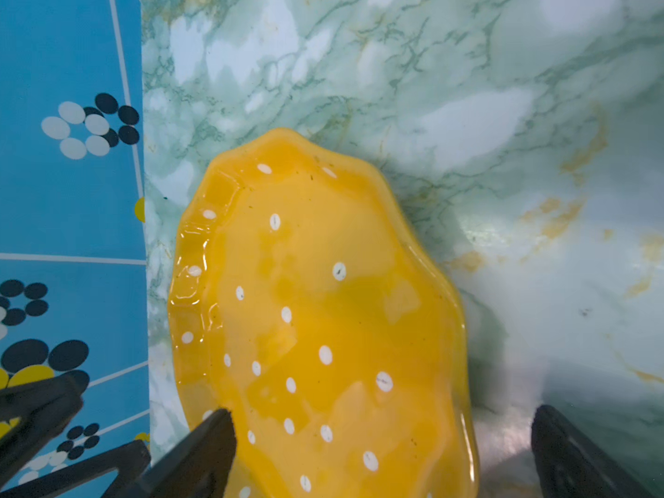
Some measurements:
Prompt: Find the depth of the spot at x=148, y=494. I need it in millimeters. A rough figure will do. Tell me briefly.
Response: About 68 mm from the camera.

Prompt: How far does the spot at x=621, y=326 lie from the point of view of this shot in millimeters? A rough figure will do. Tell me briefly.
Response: Around 80 mm.

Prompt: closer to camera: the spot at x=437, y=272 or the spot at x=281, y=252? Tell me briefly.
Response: The spot at x=437, y=272 is closer.

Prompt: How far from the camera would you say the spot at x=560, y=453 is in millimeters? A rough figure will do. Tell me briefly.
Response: Maybe 69 mm.

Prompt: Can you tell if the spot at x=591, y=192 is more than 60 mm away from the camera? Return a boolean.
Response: true

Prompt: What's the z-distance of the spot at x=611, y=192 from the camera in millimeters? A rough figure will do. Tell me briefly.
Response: Somewhere near 79 mm.

